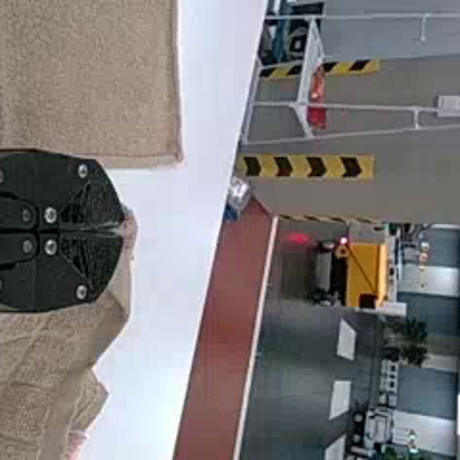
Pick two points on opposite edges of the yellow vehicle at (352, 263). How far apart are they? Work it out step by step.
True size ≈ 69.9 cm
Opposite edges: (349, 304), (354, 241)
Size in the image = √((354 - 349)² + (304 - 241)²) = 63 px
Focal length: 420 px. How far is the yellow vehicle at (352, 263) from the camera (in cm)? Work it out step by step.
Depth = focal length · true size / size in the image = 420 · 69.9 / 63 = 466.0 cm
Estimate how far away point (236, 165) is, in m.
2.437
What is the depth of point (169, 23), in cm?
38.0
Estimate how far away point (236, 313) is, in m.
2.713
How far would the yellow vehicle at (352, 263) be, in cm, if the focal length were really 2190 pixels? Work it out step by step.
Depth = focal length · true size / size in the image = 2190 · 69.9 / 63 = 2429.9 cm
